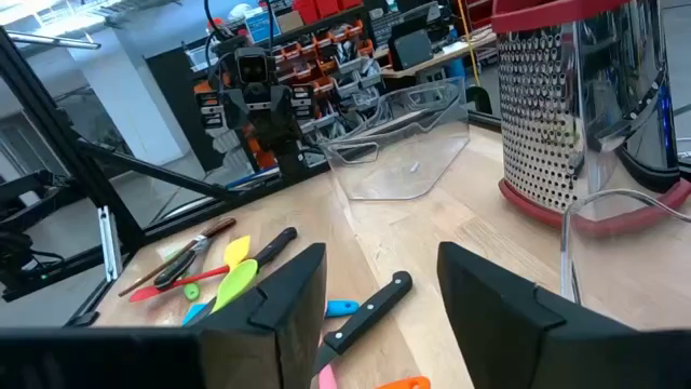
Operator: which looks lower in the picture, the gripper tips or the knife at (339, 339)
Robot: The knife at (339, 339).
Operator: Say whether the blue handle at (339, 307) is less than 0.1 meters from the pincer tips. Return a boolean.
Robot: False
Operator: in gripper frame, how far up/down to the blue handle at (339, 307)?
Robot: 0.167 meters down.
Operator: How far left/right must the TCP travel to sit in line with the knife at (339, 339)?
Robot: 0.018 meters left.
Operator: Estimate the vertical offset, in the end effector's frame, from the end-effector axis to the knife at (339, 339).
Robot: 0.160 meters down.
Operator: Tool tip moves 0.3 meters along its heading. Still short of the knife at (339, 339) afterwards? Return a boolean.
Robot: False
